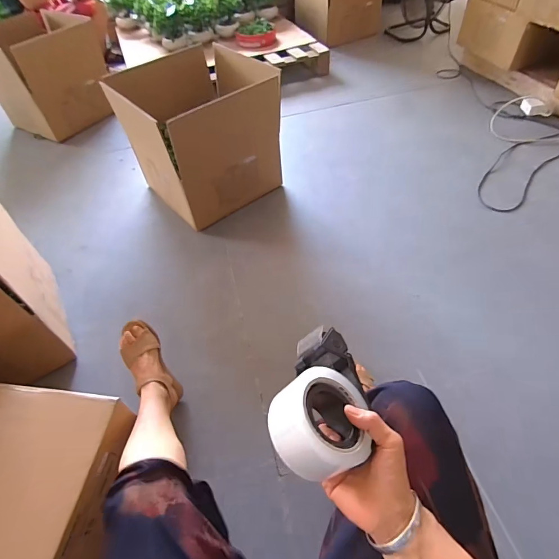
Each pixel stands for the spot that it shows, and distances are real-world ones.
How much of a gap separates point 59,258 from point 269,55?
60.92 inches

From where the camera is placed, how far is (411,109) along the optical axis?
1.772 meters

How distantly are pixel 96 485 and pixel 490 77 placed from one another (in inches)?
90.56

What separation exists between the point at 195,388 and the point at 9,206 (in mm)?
898

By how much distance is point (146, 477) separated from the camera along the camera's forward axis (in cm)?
51.4

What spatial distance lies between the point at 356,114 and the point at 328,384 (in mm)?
1707

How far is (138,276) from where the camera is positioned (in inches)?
49.69

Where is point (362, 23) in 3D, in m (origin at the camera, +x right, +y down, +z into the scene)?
(0.491, -1.516, 2.145)

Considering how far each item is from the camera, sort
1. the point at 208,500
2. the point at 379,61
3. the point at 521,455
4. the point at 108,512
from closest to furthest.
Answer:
the point at 108,512, the point at 208,500, the point at 521,455, the point at 379,61

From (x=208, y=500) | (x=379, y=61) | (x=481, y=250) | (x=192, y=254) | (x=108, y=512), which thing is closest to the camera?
(x=108, y=512)

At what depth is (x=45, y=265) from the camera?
1.151 meters

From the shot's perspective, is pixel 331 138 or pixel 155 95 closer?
pixel 155 95

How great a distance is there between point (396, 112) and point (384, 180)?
0.560 meters

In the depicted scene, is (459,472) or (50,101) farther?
(50,101)

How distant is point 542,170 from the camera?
1.394m

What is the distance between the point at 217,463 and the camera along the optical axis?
2.732 ft

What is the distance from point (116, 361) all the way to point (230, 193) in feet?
2.221

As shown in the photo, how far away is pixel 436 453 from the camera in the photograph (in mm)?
412

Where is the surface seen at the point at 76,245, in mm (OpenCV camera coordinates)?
(-704, -118, 1259)

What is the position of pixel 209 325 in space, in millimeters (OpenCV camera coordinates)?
(-217, 144, 1123)

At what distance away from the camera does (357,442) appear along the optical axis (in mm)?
389

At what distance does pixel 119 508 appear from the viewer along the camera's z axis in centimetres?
47.5

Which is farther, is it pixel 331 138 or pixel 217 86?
pixel 331 138
